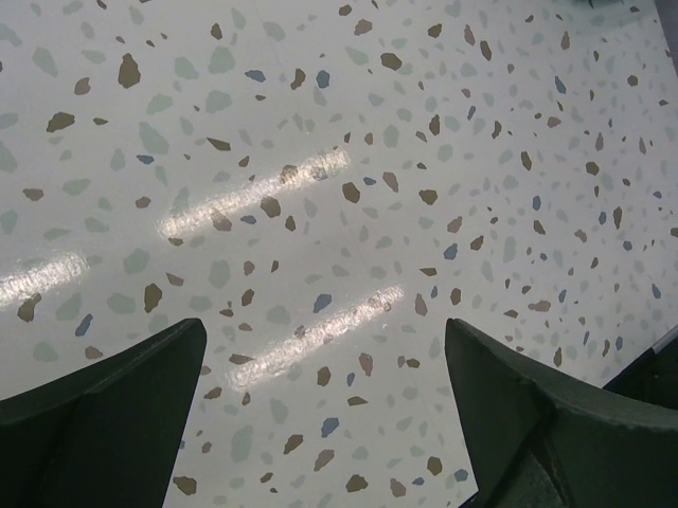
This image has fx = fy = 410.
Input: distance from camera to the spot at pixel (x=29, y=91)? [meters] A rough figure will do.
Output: About 0.27 m.
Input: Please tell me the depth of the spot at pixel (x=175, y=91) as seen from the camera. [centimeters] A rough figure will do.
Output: About 31 cm.
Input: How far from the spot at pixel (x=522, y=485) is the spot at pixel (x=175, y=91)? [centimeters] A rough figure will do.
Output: About 32 cm.
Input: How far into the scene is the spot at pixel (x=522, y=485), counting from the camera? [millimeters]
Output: About 85 mm.
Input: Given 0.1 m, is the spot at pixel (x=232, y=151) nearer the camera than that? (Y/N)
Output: N.
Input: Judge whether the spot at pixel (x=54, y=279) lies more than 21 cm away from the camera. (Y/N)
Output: Y.
